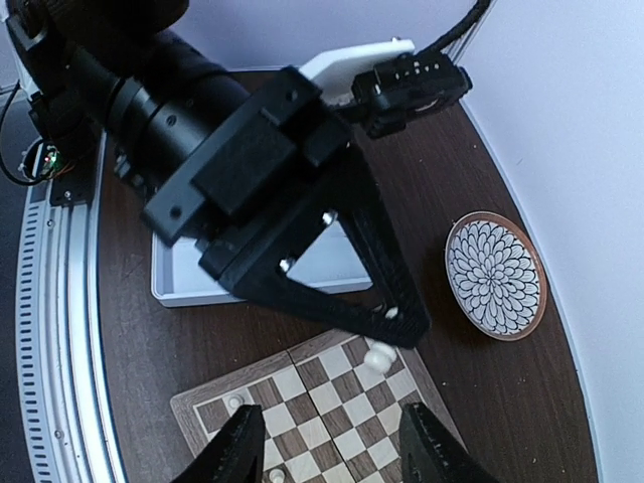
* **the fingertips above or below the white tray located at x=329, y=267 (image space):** below
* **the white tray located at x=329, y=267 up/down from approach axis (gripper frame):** 122 millimetres down
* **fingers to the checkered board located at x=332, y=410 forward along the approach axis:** 177 millimetres
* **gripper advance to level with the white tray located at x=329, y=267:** 325 millimetres
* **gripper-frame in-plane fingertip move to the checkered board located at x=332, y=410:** 4 millimetres right, then 222 millimetres down
